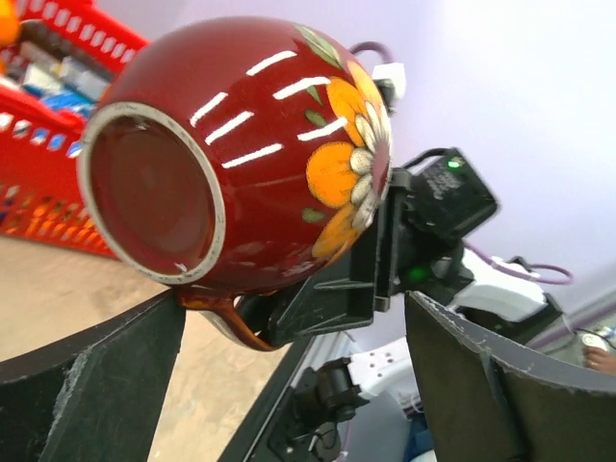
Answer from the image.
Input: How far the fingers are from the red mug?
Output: roughly 63 mm
